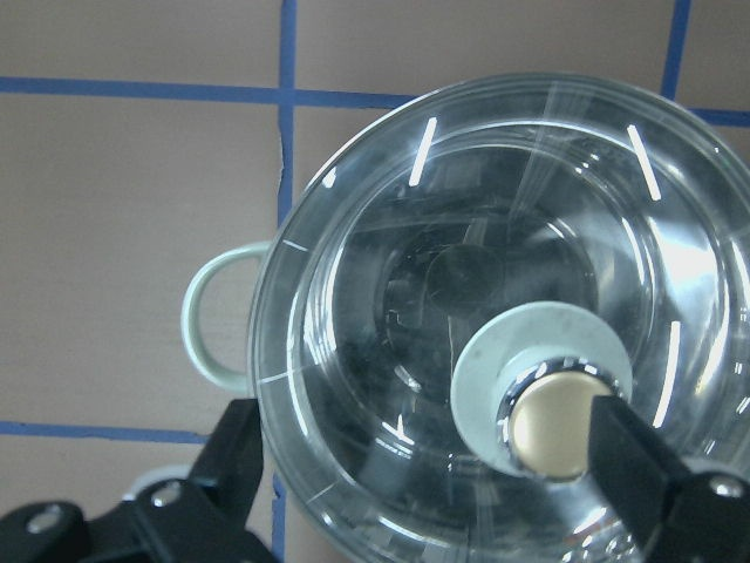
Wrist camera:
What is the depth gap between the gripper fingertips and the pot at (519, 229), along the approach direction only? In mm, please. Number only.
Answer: 191
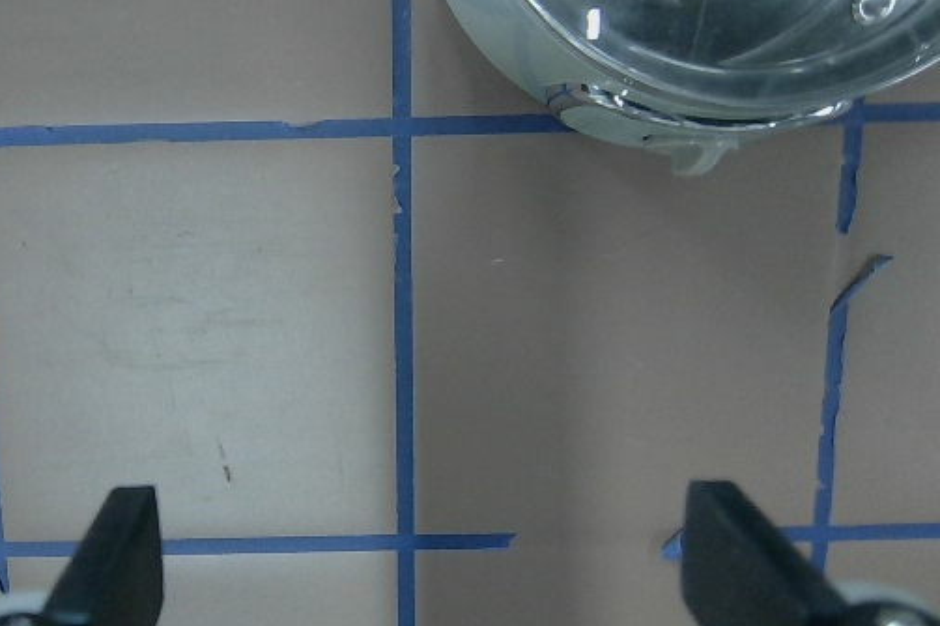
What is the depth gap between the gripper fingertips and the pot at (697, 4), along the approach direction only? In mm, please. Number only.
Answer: 282
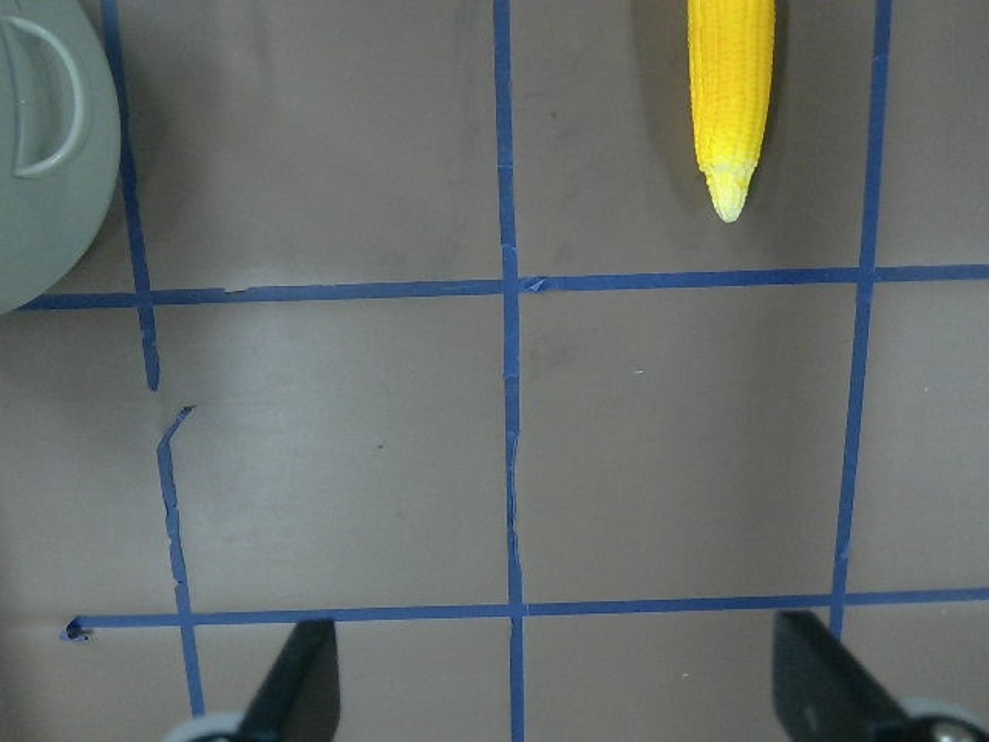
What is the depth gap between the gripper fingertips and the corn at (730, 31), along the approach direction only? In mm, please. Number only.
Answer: 272
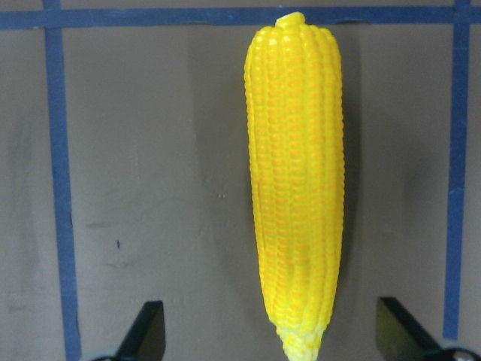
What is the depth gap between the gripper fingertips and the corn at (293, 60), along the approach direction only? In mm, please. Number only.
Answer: 11
